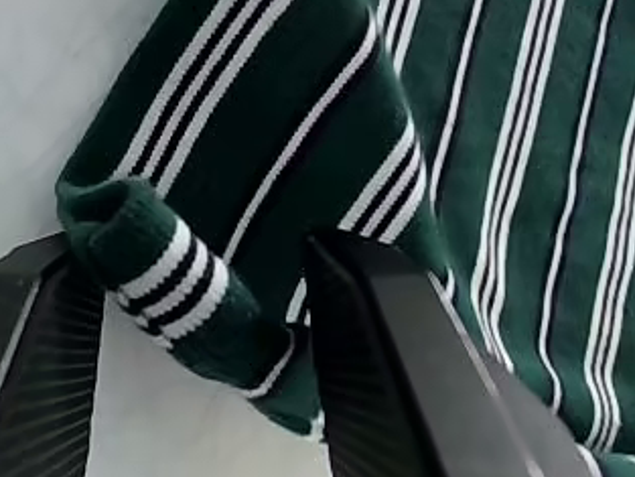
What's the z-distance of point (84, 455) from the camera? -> That's 8.2 centimetres.
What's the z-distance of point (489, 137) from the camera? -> That's 14.9 centimetres.
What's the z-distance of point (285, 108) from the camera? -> That's 10.4 centimetres.
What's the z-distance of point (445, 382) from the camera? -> That's 6.4 centimetres.
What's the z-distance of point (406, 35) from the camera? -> That's 13.6 centimetres.
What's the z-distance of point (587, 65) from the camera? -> That's 16.6 centimetres.
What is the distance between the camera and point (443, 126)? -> Estimated at 14.2 centimetres.
